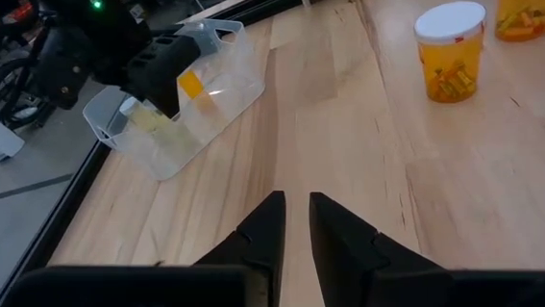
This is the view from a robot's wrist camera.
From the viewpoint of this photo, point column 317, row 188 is 0.264 metres away.
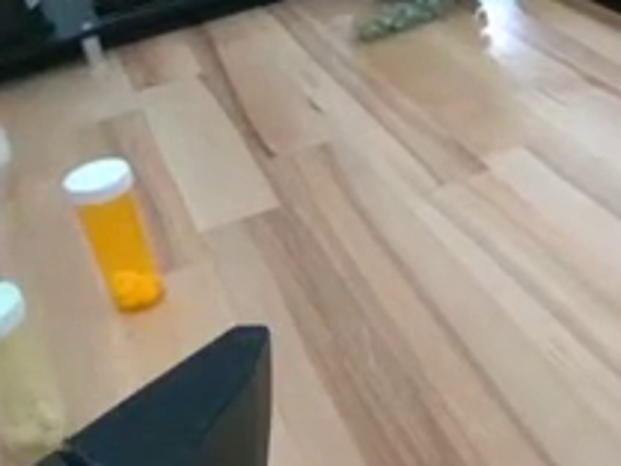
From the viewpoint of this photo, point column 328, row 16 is 0.690 metres away.
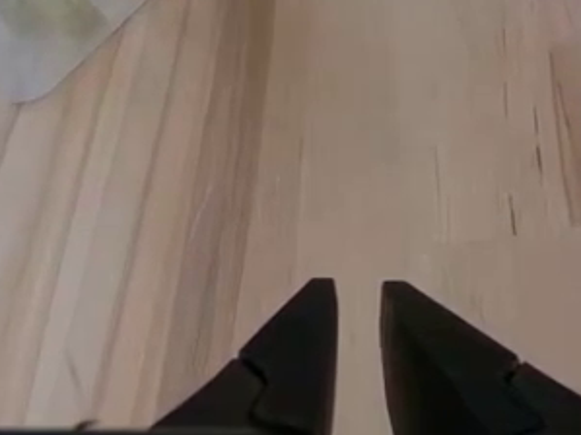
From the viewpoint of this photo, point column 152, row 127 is 0.287 metres away.
